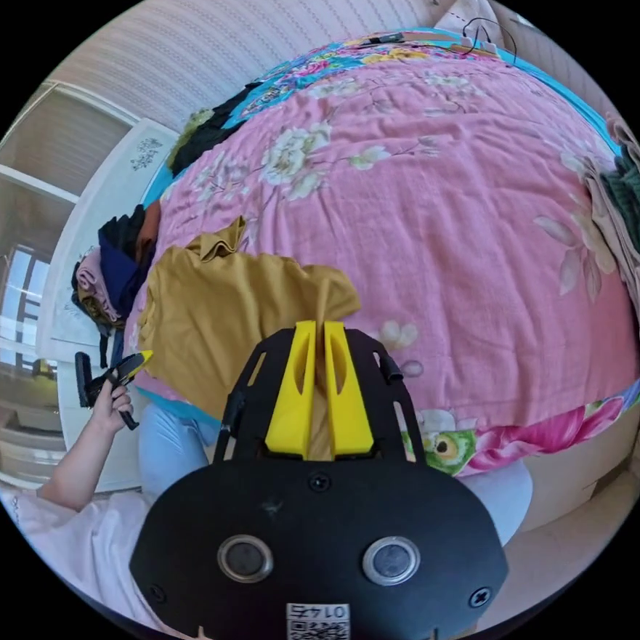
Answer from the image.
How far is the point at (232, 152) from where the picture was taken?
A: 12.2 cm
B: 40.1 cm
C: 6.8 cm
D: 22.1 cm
B: 40.1 cm
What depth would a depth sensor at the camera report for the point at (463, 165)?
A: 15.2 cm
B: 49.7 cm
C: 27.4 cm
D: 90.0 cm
A: 15.2 cm
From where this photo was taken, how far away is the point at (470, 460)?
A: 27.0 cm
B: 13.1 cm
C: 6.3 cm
B: 13.1 cm
